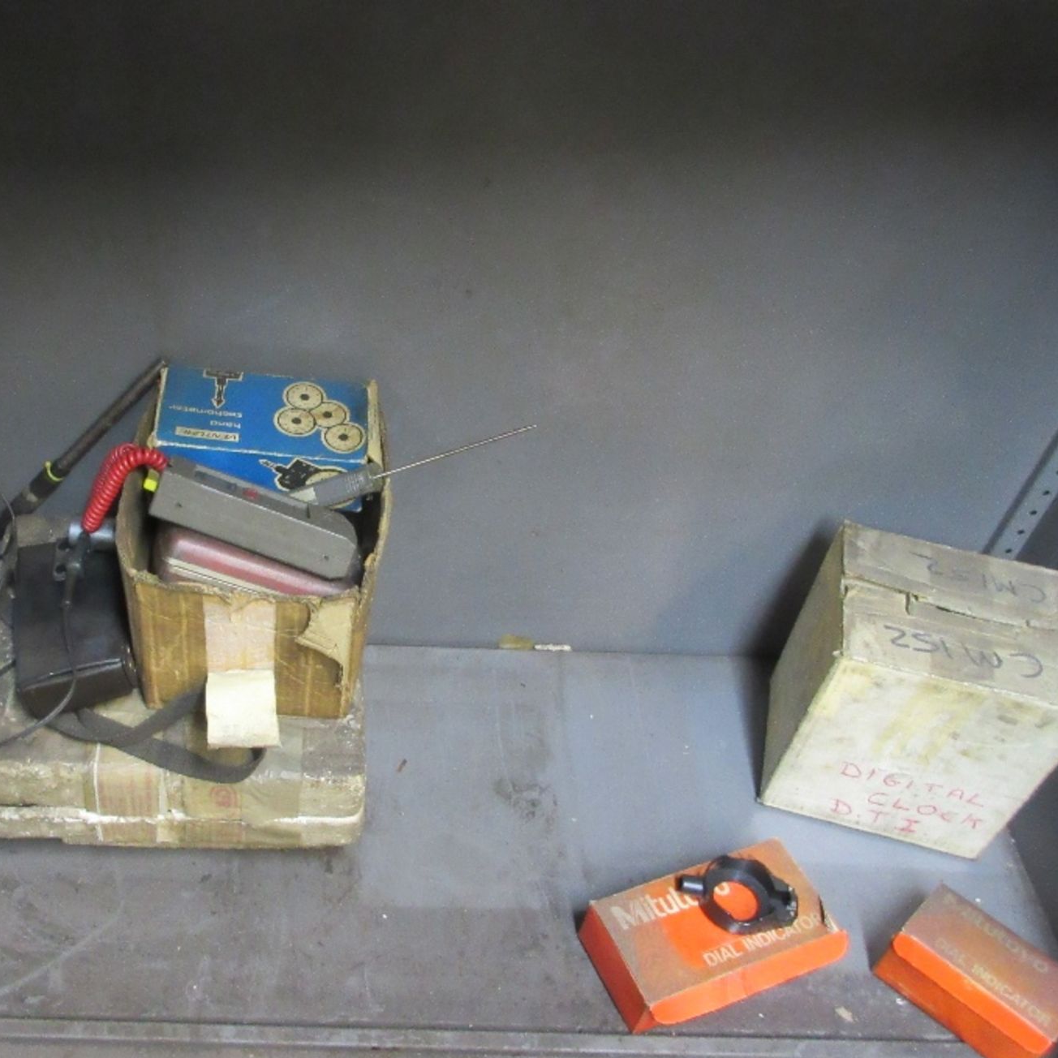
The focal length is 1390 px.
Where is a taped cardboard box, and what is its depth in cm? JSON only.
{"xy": [145, 790], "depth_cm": 87.3}
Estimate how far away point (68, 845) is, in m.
0.935
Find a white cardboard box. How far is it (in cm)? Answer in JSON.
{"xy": [927, 692], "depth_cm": 88.0}
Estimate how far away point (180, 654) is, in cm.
84.0
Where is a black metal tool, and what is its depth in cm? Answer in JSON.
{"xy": [55, 474], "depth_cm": 91.9}
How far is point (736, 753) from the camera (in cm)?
103.0
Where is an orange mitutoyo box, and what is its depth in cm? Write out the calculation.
Position in the image: (698, 949)
Edge pixels: (592, 961), (836, 924)
Size in the image = √((836 - 592)² + (961 - 924)²) = 247 px
Actual size ≈ 15.3 cm
Distance = focal length × actual size / size in the image = 1390 × 15.3 / 247 = 86.1 cm
